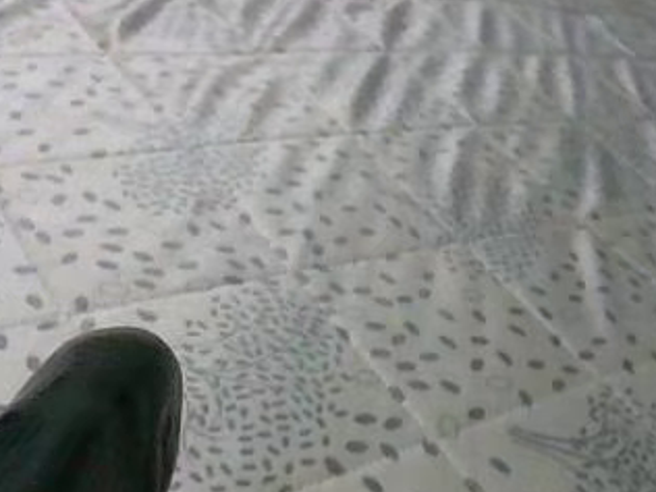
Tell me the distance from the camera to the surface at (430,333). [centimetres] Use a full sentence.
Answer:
The camera is separated from the surface at (430,333) by 36.6 cm.
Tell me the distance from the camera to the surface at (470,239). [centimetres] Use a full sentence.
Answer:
The camera is separated from the surface at (470,239) by 43.5 cm.
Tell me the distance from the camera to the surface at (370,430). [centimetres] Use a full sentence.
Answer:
The camera is separated from the surface at (370,430) by 31.2 cm.
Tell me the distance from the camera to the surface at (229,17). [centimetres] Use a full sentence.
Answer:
The camera is separated from the surface at (229,17) by 58.1 cm.
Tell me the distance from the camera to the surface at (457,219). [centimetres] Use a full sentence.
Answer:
The camera is separated from the surface at (457,219) by 44.9 cm.
